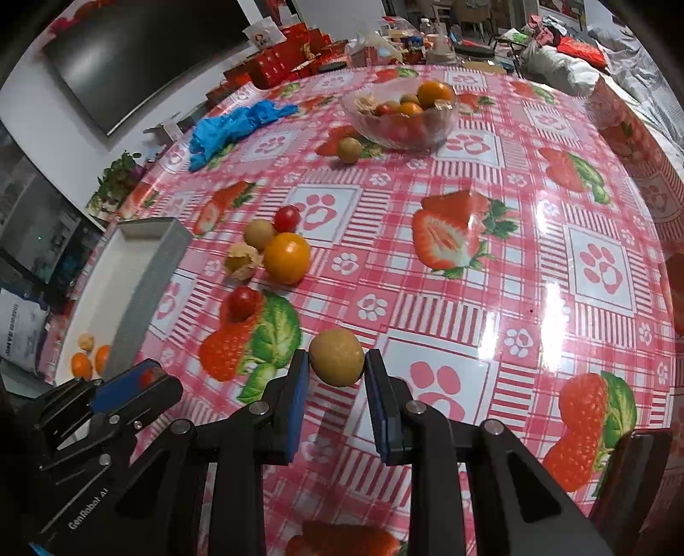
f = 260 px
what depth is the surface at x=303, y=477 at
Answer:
12.6 centimetres
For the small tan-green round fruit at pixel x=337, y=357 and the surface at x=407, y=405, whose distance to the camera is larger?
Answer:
the small tan-green round fruit at pixel x=337, y=357
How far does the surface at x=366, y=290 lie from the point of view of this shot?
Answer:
17.2 centimetres
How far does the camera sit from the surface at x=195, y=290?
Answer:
22.3 centimetres
